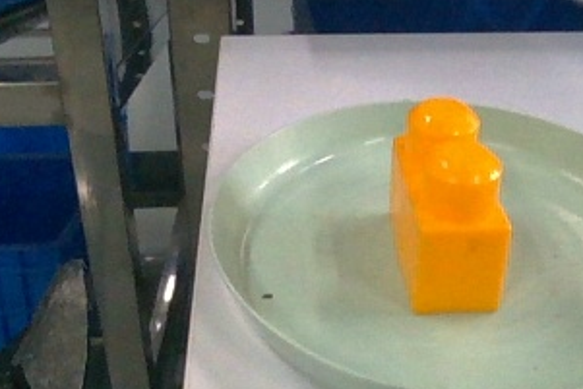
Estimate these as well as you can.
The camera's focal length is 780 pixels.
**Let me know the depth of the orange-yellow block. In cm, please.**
roughly 25.8 cm

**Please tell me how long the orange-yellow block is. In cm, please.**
roughly 7.6 cm

